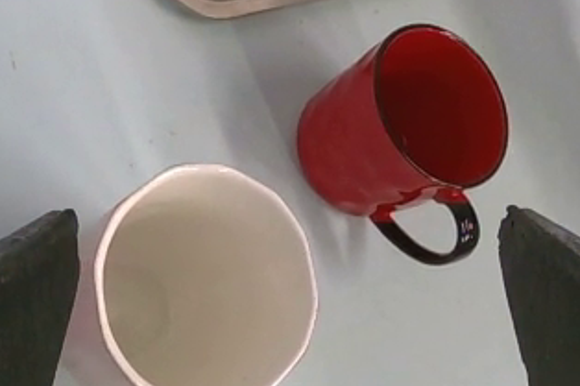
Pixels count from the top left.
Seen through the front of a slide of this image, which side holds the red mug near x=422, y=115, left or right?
Right

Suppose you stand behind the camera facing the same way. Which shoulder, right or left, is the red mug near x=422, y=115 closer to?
Right

